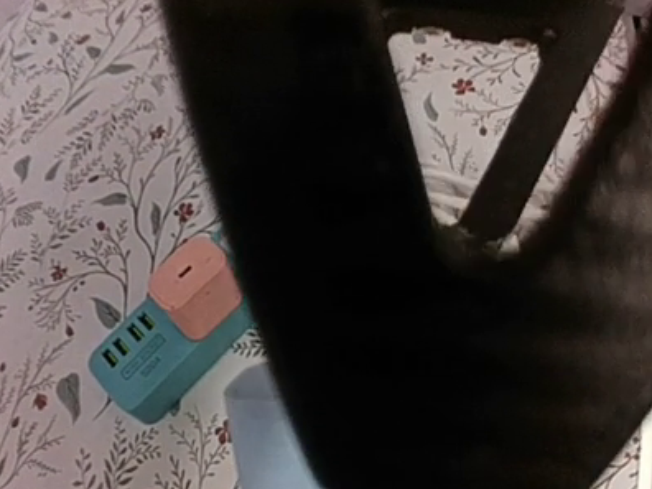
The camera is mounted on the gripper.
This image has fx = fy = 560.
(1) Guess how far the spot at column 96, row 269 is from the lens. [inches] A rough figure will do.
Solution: It's 15 inches away.
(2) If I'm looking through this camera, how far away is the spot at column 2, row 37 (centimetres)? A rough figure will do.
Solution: It's 59 centimetres away.
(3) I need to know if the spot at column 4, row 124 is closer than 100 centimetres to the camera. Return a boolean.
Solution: True
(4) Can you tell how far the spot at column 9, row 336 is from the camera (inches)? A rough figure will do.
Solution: The depth is 14 inches.
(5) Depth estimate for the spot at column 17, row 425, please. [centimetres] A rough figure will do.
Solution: Maybe 33 centimetres.
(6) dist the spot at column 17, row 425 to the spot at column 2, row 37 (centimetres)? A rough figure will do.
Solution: Roughly 49 centimetres.
